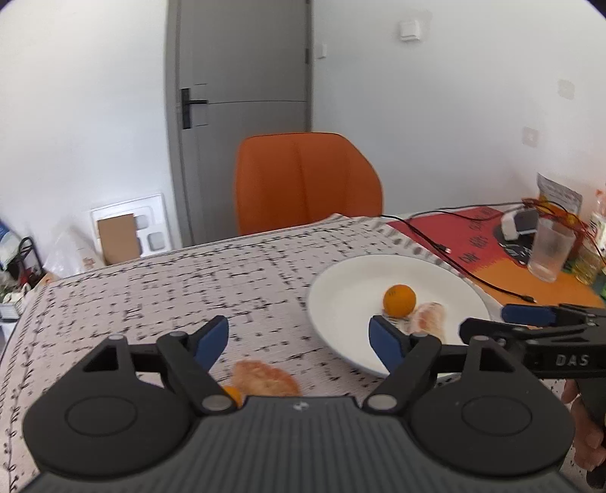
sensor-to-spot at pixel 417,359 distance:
0.08 meters
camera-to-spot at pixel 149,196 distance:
1.43 meters
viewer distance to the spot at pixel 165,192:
1.47 meters
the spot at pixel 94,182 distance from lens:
1.24 meters
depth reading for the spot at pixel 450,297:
0.31 meters
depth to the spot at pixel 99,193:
1.28 meters
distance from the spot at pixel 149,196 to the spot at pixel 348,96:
1.23 meters
